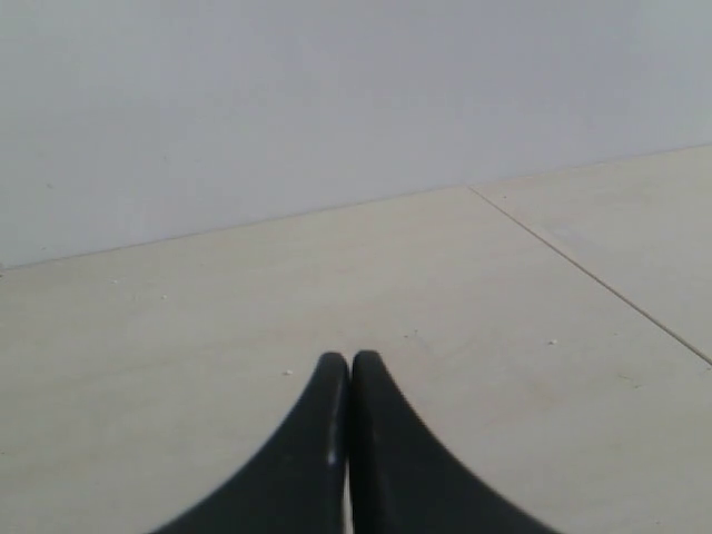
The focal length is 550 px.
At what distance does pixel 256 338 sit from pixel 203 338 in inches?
1.90

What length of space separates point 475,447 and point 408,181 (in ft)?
1.406

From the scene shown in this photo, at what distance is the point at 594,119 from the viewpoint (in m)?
0.758

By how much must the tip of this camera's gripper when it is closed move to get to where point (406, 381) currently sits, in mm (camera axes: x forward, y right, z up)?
(295, 40, -71)

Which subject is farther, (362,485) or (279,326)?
(279,326)

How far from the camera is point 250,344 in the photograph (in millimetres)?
471

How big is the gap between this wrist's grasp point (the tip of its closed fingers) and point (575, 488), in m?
0.265

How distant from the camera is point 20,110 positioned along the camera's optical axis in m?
0.561

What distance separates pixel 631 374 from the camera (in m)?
0.404

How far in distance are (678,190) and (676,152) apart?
0.153m

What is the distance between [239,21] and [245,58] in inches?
1.45

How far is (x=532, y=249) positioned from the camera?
58.2 cm

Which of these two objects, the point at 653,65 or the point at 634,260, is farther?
the point at 653,65

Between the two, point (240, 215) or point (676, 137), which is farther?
point (676, 137)

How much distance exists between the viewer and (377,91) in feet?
2.146

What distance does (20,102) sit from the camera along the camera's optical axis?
1.828 ft

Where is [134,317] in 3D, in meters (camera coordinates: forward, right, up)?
(0.523, -0.209, -0.069)

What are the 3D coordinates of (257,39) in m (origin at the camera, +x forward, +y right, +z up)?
(0.590, -0.104, 0.220)

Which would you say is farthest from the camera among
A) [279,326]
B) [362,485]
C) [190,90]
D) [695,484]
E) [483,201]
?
[483,201]

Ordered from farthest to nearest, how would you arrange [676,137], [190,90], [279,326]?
1. [676,137]
2. [190,90]
3. [279,326]

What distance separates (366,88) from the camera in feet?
2.128

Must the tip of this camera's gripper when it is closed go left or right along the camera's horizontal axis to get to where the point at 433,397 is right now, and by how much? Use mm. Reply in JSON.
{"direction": "right", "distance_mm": 58}

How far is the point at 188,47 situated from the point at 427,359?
1.316 feet

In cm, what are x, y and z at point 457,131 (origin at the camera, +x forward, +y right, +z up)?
(71.0, 13.4, 14.6)

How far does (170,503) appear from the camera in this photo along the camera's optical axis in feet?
1.103

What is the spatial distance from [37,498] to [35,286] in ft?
1.008

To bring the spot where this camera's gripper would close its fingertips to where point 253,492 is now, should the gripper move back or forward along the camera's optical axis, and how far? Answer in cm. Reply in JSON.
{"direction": "back", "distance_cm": 5.3}
